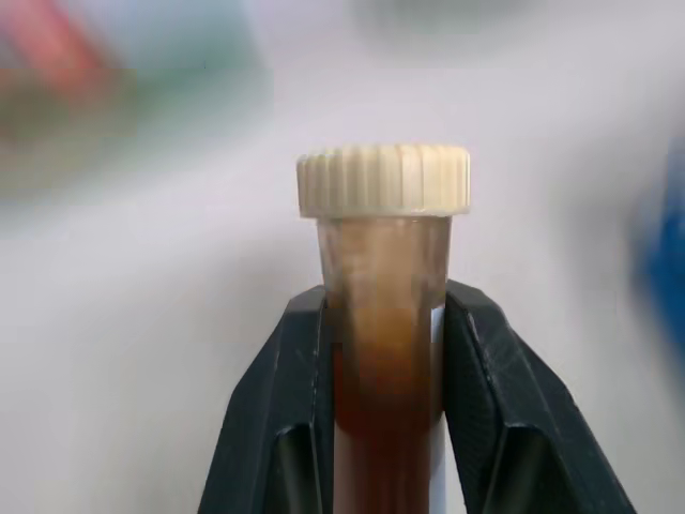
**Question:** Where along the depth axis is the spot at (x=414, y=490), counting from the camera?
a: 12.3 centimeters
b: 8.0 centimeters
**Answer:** b

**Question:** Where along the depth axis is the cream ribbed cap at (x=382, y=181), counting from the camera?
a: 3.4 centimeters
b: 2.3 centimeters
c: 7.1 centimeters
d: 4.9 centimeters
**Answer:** c

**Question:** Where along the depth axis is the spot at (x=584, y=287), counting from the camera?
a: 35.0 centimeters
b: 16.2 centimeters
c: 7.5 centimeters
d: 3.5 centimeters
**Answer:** b

